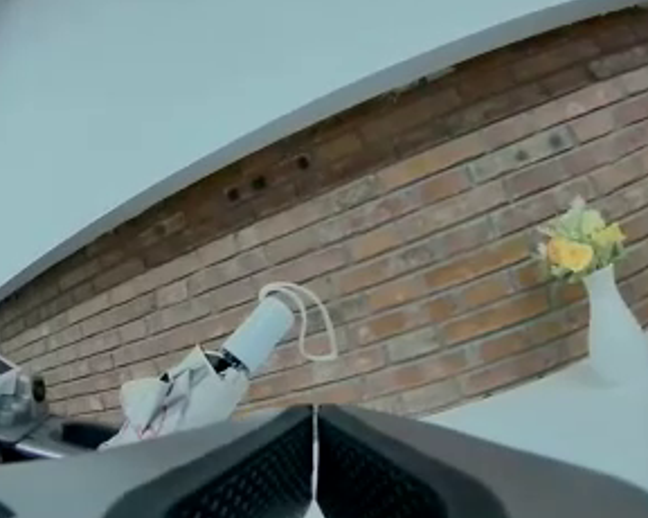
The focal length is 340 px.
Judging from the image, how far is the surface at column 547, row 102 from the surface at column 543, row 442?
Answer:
0.638 meters
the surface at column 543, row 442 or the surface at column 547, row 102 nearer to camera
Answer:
the surface at column 543, row 442
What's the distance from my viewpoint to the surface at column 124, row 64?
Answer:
0.706 meters
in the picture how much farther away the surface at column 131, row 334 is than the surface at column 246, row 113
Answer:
0.254 meters
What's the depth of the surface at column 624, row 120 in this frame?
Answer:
0.546 meters
